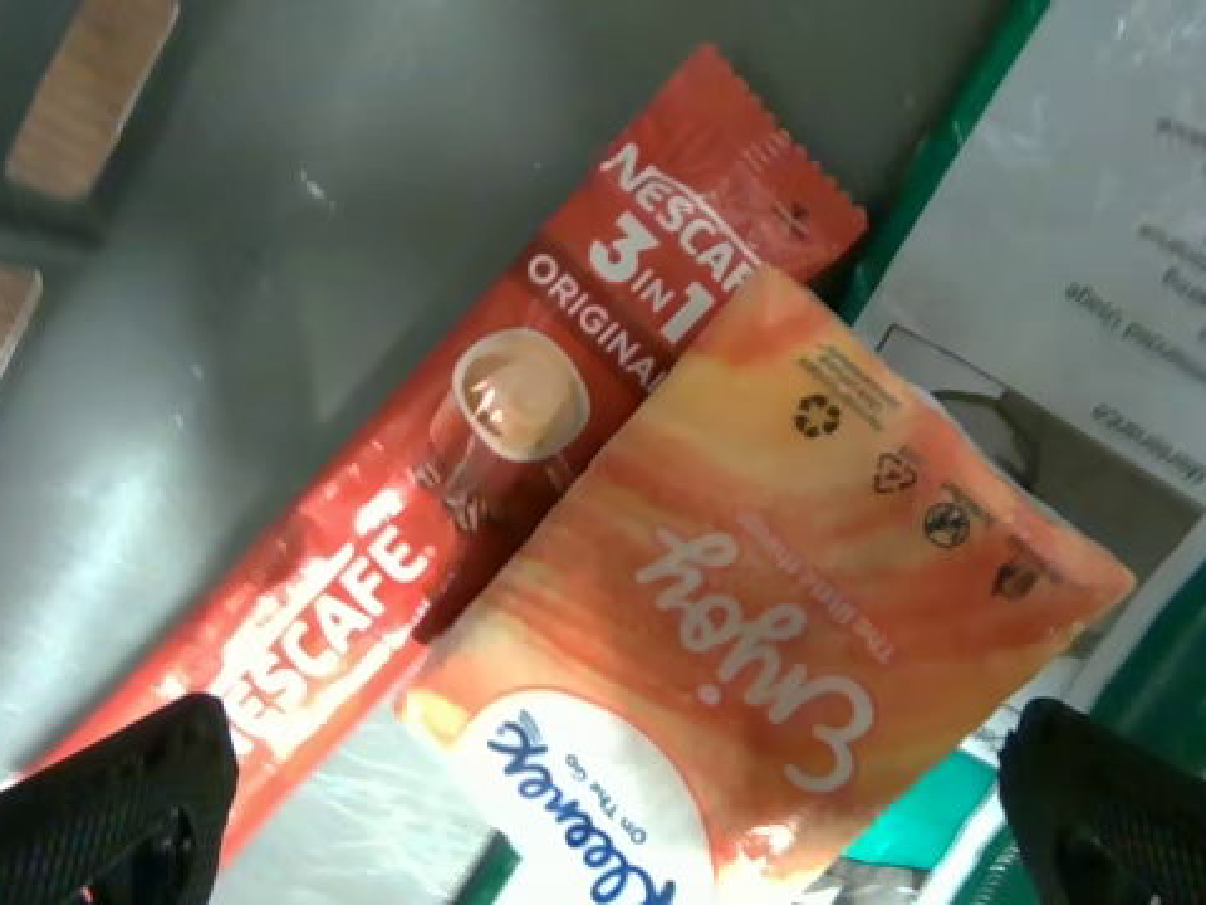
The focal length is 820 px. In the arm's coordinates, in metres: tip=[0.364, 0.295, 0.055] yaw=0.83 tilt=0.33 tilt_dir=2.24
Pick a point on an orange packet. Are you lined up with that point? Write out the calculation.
Orange packet: pixel (790, 592)
Going straight down, the gripper lands at: (606, 732)
Gap right in the image ≈ 0.021 m
Gap up in the image ≈ 0.018 m
Image right, in the arm's axes = (cos(yaw), sin(yaw)) = (cos(0.83), sin(0.83)) = (0.675, 0.738)
Image up, in the arm's axes = (-sin(yaw), cos(yaw)) = (-0.738, 0.675)
Move = gap right × image right + gap up × image up = 0.021 × (0.675, 0.738) + 0.018 × (-0.738, 0.675) = (0.001, 0.028) m
Goal = tip + move = (0.364, 0.295) + (0.001, 0.028) = (0.365, 0.323) m
Length of the move = √(0.001² + 0.028²) = 0.028 m
Lined up (within 0.02 m)? 0.028 ≥ 0.02, so no
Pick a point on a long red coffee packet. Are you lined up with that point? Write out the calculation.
Long red coffee packet: pixel (704, 202)
Going straight down, the gripper lands at: (606, 732)
Gap right in the image ≈ 0.014 m
Gap up in the image ≈ 0.065 m
Image right, in the arm's axes = (cos(yaw), sin(yaw)) = (cos(0.83), sin(0.83)) = (0.675, 0.738)
Image up, in the arm's axes = (-sin(yaw), cos(yaw)) = (-0.738, 0.675)
Move = gap right × image right + gap up × image up = 0.014 × (0.675, 0.738) + 0.065 × (-0.738, 0.675) = (-0.039, 0.054) m
Goal = tip + move = (0.364, 0.295) + (-0.039, 0.054) = (0.325, 0.349) m
Length of the move = √((-0.039)² + 0.054²) = 0.067 m
Lined up (within 0.02 m)? 0.067 ≥ 0.02, so no
